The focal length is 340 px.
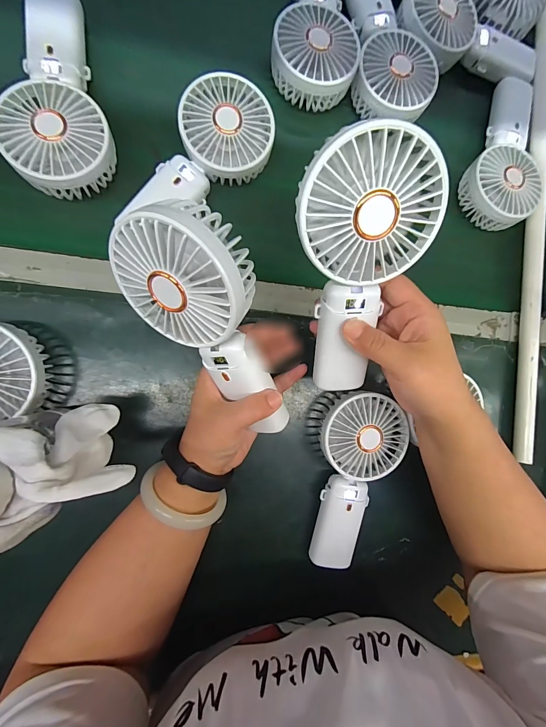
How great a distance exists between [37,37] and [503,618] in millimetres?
620

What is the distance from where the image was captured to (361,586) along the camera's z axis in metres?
0.37

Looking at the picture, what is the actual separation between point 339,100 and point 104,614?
525 millimetres

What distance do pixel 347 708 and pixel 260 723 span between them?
2.07 inches

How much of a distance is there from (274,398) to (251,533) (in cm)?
16.9

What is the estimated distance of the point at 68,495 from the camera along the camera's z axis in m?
0.19

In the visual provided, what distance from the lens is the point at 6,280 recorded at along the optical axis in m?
0.32

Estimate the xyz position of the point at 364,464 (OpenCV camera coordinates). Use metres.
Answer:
(0.091, 0.102, 0.323)

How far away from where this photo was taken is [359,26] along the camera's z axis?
1.240 ft

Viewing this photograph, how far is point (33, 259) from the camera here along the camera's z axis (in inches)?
12.92

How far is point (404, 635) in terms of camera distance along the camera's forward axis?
0.766 feet

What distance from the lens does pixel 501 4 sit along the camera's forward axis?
15.68 inches

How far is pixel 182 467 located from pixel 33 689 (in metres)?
0.17

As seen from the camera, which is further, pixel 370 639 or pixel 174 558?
pixel 174 558

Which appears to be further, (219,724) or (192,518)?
(192,518)

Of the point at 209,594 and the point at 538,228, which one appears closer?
the point at 209,594

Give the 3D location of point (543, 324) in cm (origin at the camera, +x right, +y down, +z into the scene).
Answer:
(32.0, -4.5, 38.7)

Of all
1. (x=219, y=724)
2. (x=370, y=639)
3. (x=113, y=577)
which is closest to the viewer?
(x=219, y=724)

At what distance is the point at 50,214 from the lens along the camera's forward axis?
1.105 ft

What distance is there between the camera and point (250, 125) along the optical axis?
331 millimetres

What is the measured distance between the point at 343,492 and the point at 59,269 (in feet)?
1.16

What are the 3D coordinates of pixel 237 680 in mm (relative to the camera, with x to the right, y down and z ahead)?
(-22, 206, 207)

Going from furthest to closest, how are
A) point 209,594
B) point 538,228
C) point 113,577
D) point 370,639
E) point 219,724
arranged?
point 538,228 > point 209,594 > point 113,577 > point 370,639 > point 219,724
